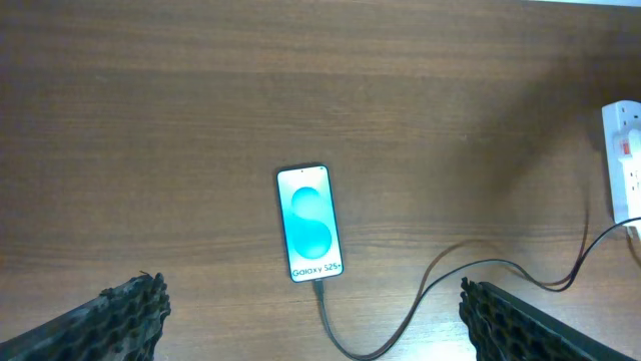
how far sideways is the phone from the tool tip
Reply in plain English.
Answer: Best guess: 0.4in to the left.
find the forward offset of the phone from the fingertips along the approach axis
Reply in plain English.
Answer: Approximately 11.9in.
